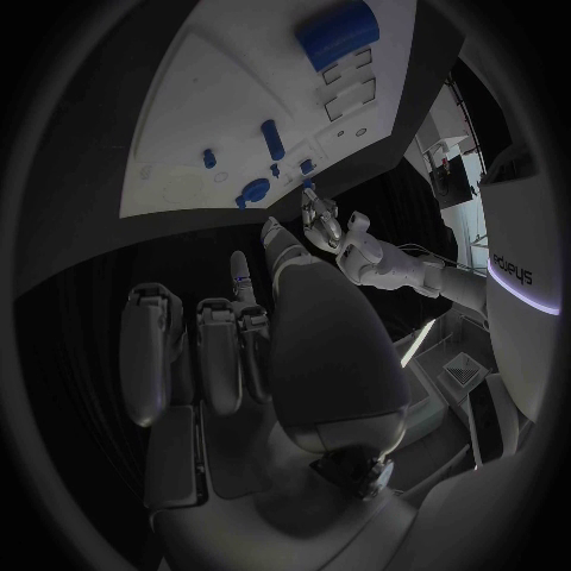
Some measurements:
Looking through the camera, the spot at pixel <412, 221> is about 106.9 cm away.
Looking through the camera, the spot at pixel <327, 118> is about 18.5 cm away.
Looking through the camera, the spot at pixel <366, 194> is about 105.4 cm away.
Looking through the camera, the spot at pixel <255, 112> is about 12.7 cm away.
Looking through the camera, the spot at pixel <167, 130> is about 9.2 cm away.
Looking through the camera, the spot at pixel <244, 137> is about 15.5 cm away.
